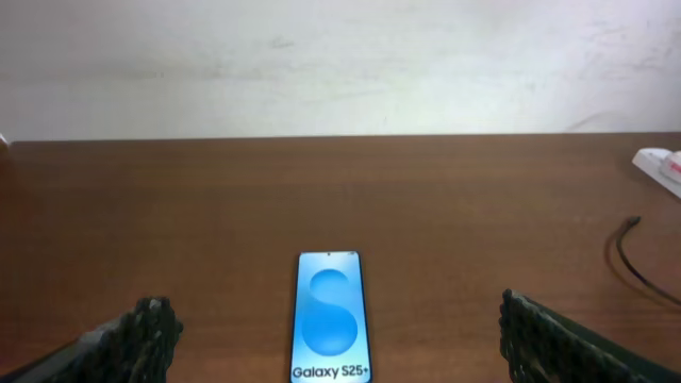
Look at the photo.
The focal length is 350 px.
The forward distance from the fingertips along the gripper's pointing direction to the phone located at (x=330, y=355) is 153 millimeters.
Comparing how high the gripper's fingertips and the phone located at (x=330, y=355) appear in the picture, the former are higher.
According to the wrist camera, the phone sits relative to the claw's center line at 209 millimeters down.
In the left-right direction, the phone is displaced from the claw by 10 millimeters left.
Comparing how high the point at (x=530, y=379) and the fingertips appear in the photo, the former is lower.
